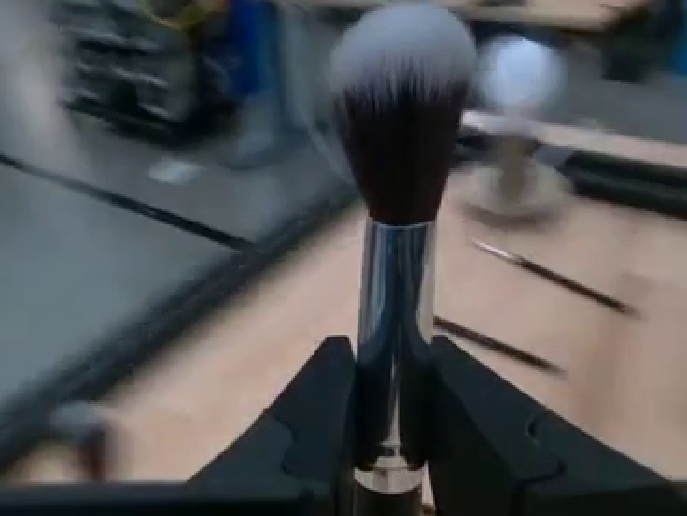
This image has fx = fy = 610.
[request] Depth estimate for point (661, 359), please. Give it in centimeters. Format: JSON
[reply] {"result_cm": 39.8}
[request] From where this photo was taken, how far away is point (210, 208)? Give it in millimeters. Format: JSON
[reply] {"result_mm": 2529}
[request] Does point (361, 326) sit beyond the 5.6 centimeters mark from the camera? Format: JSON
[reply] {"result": true}
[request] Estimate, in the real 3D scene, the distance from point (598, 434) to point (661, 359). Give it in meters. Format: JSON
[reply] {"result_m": 0.088}
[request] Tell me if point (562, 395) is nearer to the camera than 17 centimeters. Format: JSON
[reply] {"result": false}
